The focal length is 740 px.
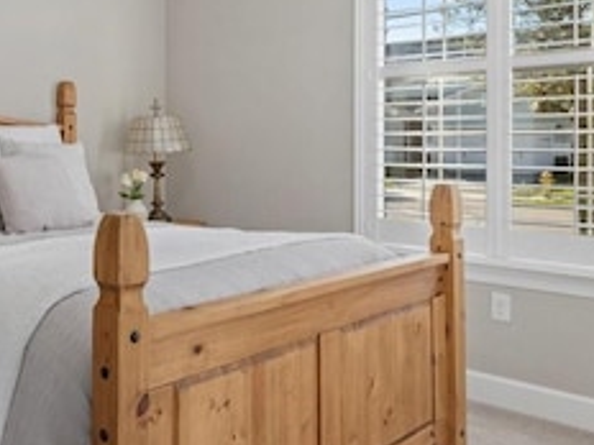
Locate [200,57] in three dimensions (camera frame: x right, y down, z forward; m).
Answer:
(-0.58, -0.99, 4.38)

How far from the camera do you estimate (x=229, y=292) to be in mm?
1792

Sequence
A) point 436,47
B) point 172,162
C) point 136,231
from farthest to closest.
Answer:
point 172,162 → point 436,47 → point 136,231

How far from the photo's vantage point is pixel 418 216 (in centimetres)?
369

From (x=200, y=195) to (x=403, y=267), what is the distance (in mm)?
2309

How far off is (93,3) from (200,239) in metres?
2.24

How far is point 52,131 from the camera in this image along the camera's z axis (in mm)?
3484

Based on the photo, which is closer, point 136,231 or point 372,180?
point 136,231

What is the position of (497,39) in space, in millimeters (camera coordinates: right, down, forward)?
(803, -782, 3366)

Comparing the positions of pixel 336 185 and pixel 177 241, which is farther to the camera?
pixel 336 185

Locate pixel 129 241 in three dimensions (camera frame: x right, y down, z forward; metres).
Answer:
(-0.32, 0.04, 1.37)

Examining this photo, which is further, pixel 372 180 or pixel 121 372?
pixel 372 180

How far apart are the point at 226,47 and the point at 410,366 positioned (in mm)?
2430

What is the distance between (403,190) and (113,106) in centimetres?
172

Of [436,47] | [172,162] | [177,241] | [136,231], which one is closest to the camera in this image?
[136,231]

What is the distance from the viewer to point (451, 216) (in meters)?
2.62

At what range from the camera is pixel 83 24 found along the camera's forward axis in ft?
13.2

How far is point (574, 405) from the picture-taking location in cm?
333

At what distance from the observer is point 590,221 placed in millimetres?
3230

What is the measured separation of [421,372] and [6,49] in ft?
8.40

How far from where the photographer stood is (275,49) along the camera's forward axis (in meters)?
4.06

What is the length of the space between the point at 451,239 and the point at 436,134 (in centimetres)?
107

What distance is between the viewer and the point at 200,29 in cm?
437
